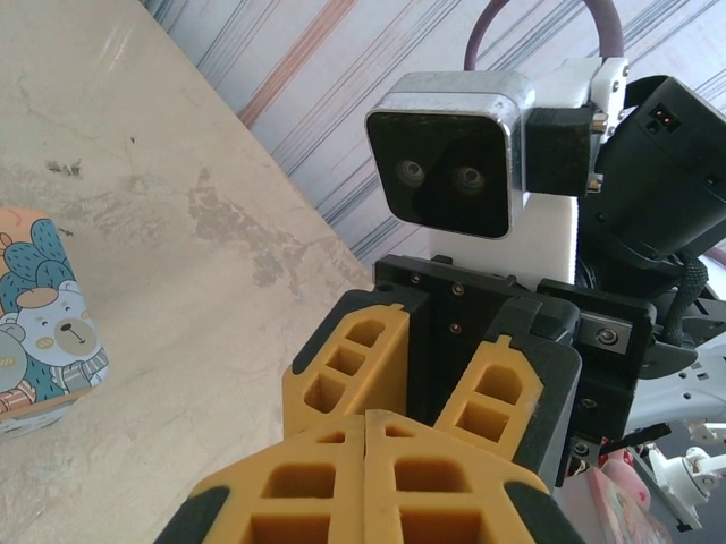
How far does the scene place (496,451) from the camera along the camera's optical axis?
94mm

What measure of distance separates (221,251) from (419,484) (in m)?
0.461

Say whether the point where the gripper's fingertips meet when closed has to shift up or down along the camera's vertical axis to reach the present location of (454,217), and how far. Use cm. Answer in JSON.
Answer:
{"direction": "up", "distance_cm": 5.0}

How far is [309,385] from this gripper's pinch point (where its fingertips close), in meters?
0.032

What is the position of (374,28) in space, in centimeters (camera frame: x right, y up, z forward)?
(2.4, 35.0, 64.0)

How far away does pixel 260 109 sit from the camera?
29.17 inches

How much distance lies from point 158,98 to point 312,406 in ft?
1.876

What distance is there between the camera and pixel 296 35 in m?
0.677

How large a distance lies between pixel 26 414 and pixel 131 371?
11.3cm

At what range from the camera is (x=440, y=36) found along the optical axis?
617mm

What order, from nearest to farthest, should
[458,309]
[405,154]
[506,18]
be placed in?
[405,154] → [458,309] → [506,18]

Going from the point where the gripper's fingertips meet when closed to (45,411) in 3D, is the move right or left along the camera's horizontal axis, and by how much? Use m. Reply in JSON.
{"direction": "left", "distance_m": 0.187}

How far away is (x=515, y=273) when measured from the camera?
0.517ft

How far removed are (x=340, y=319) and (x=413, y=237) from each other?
2.007 ft

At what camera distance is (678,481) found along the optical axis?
1.108 metres

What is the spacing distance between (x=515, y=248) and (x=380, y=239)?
23.99 inches

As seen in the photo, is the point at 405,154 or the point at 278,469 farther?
the point at 405,154

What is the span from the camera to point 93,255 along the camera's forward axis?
383 millimetres

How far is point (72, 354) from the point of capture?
257 mm

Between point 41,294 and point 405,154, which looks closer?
point 405,154

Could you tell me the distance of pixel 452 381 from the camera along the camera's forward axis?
16.2 cm

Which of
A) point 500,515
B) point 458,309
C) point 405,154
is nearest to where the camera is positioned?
point 500,515

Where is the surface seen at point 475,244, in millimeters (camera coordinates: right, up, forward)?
(43, 9, 161)

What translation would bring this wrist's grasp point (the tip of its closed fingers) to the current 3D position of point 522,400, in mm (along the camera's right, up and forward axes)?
(38, 3, 10)

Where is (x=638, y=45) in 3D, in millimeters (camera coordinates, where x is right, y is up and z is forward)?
(359, 286, 561)

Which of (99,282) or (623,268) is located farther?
(99,282)

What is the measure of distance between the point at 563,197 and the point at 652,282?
103 millimetres
